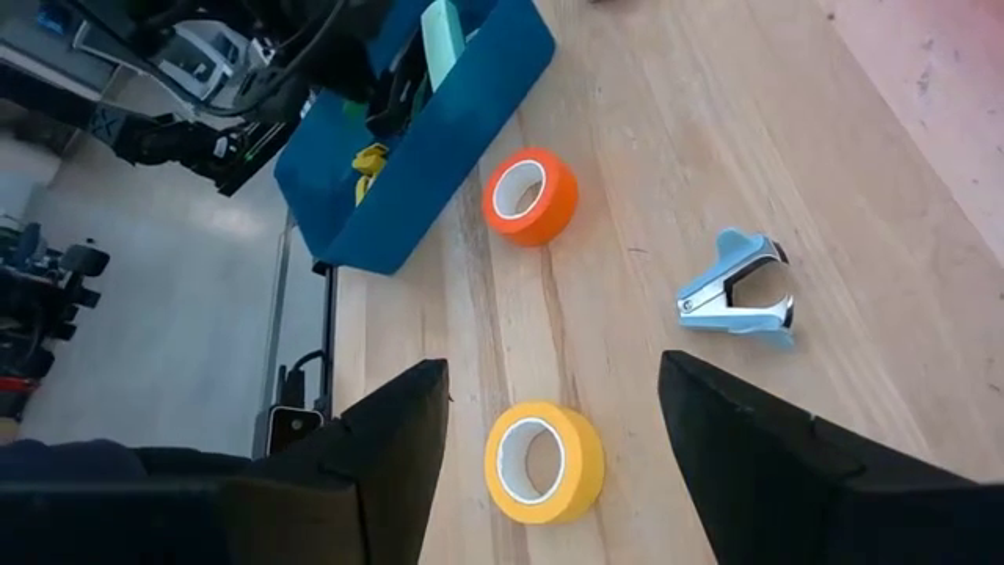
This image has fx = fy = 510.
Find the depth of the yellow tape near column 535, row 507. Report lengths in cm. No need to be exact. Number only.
25
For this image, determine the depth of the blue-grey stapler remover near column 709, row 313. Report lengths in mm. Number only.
237
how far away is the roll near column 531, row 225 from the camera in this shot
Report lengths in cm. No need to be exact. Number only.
32
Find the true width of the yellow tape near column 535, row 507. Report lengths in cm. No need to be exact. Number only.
6
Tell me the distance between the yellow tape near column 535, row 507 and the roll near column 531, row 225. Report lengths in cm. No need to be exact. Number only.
16
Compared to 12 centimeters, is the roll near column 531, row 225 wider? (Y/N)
N
